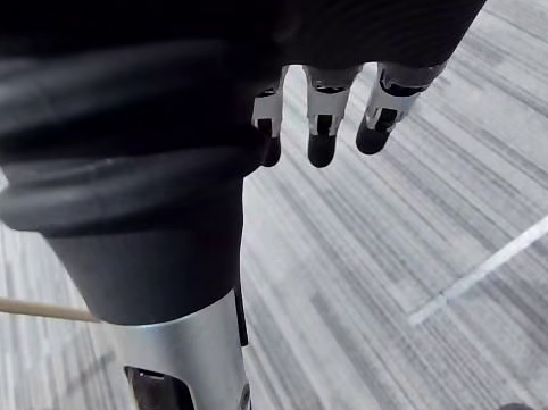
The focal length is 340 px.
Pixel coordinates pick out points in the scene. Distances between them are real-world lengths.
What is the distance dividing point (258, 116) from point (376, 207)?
51.3cm

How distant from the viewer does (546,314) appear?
448 mm

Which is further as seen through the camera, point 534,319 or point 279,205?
point 279,205

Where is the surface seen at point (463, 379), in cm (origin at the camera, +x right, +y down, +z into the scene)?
(25.6, 23.7, 45.5)

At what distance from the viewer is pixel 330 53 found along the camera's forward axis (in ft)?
0.281

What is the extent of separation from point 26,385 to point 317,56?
1140mm

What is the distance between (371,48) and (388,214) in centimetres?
54.4

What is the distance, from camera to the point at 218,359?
68 mm

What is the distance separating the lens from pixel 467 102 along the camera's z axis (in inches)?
24.38

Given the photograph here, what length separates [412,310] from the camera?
51.9 cm

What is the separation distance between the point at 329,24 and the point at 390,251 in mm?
542

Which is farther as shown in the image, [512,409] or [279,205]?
[279,205]

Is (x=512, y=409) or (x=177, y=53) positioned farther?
(x=512, y=409)

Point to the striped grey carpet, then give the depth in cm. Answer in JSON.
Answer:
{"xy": [388, 325], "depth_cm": 52.5}

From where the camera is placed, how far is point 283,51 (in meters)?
0.070

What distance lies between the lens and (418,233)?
56.3 cm

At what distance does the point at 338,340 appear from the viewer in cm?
54.7

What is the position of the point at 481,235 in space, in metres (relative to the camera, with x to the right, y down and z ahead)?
(0.310, 0.047, 0.523)
